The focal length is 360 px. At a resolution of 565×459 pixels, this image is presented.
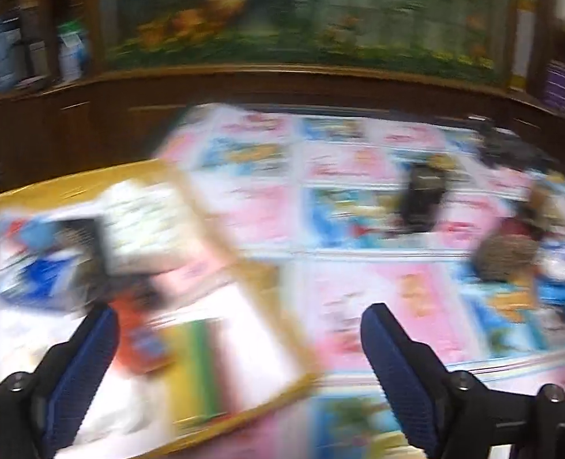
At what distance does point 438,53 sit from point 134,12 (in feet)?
4.344

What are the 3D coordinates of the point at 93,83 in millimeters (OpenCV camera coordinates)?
(-793, -618, 1252)

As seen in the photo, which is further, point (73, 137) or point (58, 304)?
point (73, 137)

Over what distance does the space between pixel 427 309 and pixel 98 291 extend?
281 millimetres

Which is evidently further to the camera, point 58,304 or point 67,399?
point 58,304

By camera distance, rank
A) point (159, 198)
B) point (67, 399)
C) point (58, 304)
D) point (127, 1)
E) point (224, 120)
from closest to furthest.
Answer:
point (67, 399)
point (58, 304)
point (159, 198)
point (224, 120)
point (127, 1)

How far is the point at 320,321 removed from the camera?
28.9 centimetres

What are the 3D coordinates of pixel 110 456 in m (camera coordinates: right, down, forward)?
(-0.101, 0.145, 0.168)

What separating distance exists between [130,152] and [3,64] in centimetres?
76.4

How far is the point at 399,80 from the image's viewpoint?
4.191 feet

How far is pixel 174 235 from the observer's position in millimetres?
277

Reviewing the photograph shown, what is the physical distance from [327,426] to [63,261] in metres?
0.252

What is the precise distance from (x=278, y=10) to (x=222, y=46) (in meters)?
0.276

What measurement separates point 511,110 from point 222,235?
5.238 ft

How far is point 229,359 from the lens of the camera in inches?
9.70

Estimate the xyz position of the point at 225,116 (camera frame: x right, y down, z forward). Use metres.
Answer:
(-0.109, -0.221, 0.662)

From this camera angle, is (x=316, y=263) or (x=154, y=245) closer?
(x=154, y=245)

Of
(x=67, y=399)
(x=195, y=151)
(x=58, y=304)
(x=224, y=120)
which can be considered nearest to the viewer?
(x=67, y=399)

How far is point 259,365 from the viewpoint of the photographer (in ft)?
0.801

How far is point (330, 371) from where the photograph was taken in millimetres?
248

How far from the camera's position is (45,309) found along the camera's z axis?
0.791ft

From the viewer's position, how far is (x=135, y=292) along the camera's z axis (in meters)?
0.256

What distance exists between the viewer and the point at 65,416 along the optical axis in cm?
6.5
